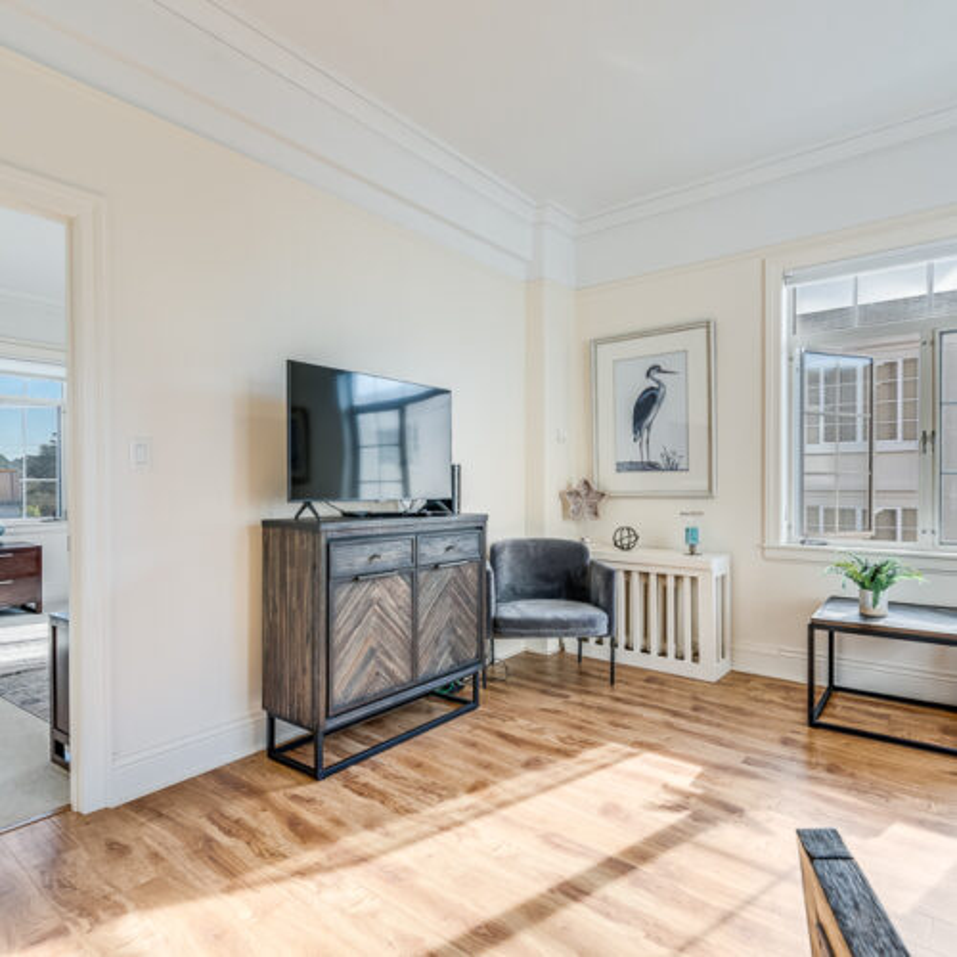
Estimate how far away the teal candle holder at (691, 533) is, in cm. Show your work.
Edges: (691, 510), (691, 555)
Physical size ≈ 27.3 cm
Apparent size = 555 - 510 = 45 px
Focal length ≈ 630 px
Distance = focal length · physical size / apparent size = 630 · 27.3 / 45 = 382.2 cm
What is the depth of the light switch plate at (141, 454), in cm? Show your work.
Edges: (141, 436), (141, 471)
Physical size ≈ 12.9 cm
Apparent size = 471 - 436 = 35 px
Distance = focal length · physical size / apparent size = 630 · 12.9 / 35 = 232.2 cm
